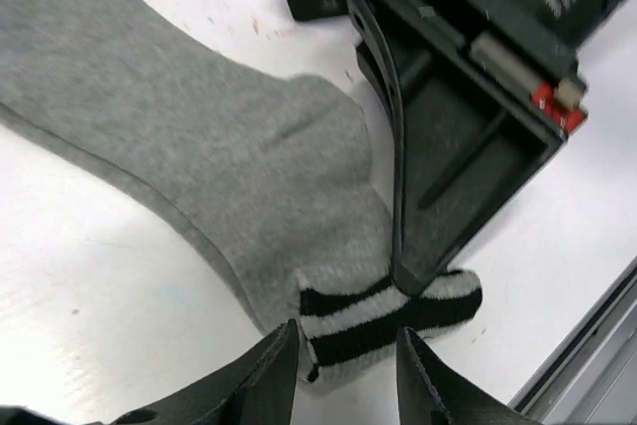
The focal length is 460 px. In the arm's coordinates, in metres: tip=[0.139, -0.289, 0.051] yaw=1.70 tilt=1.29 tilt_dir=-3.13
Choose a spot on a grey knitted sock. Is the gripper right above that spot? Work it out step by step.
Grey knitted sock: pixel (247, 158)
Spot straight below the gripper: (329, 347)
Error right in the image ≈ -0.035 m
Error up in the image ≈ 0.084 m
Image right, in the arm's axes = (cos(yaw), sin(yaw)) = (cos(1.70), sin(1.70)) = (-0.129, 0.992)
Image up, in the arm's axes = (-sin(yaw), cos(yaw)) = (-0.992, -0.129)
Move = error right × image right + error up × image up = -0.035 × (-0.129, 0.992) + 0.084 × (-0.992, -0.129) = (-0.079, -0.046) m
Goal = tip + move = (0.139, -0.289) + (-0.079, -0.046) = (0.060, -0.335) m
Distance to move = √((-0.079)² + (-0.046)²) = 0.091 m
Lined up (within 0.02 m)? 0.091 ≥ 0.02, so no
